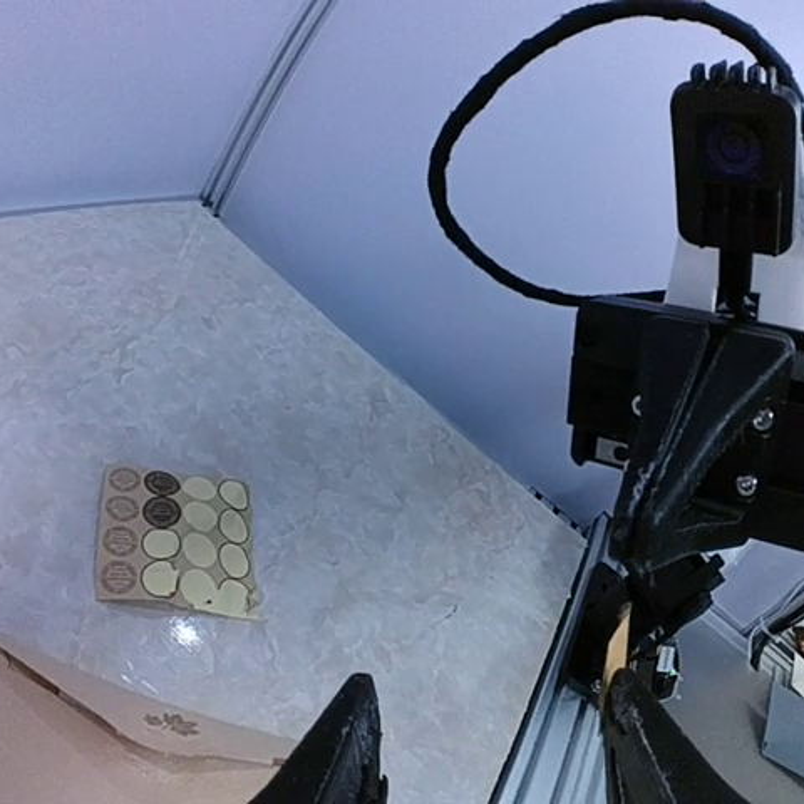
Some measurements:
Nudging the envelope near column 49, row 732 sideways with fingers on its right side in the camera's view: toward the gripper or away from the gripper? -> Away from the gripper.
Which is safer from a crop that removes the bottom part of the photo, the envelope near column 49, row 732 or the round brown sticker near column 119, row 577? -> The round brown sticker.
